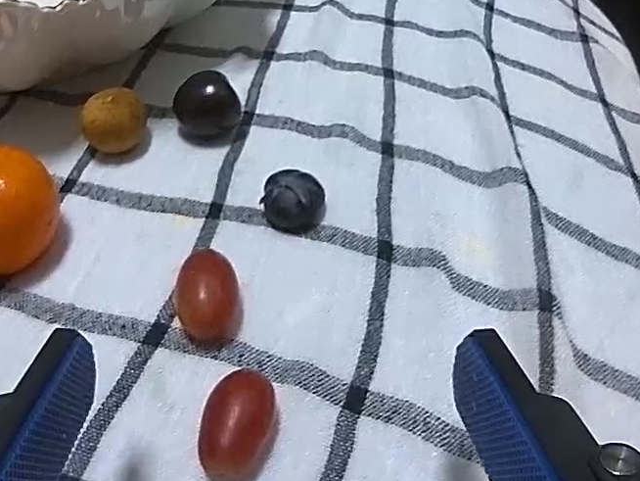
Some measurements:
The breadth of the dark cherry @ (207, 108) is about 2.4cm.
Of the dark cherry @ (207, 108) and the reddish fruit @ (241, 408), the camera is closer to the reddish fruit.
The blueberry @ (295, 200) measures 2.1cm across.
